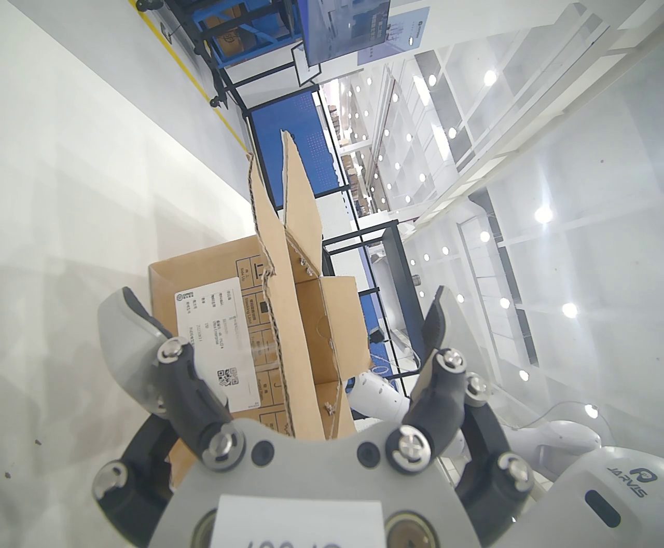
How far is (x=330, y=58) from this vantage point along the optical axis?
8.030 ft

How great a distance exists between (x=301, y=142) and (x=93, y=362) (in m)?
3.682

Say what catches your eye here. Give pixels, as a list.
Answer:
- box (291,312)

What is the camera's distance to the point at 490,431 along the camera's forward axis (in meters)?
0.072

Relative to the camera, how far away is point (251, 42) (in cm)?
249.5

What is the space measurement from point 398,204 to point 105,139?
692.5 cm

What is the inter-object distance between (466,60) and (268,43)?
337.7cm

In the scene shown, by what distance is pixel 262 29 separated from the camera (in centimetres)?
230.6

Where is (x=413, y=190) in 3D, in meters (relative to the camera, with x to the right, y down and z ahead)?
(2.473, -2.264, 6.317)

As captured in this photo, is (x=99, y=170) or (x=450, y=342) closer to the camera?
(x=450, y=342)

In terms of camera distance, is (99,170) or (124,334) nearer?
(124,334)

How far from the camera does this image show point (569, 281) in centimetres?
361.3

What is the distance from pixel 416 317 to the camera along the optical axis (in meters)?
1.081

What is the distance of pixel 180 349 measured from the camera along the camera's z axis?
0.081 m

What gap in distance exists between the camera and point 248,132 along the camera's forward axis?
343.4 cm

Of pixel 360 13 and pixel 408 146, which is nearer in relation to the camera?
pixel 360 13

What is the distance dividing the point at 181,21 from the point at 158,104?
41.81 inches

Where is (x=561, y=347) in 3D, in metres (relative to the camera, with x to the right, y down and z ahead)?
(4.089, 1.156, 3.916)
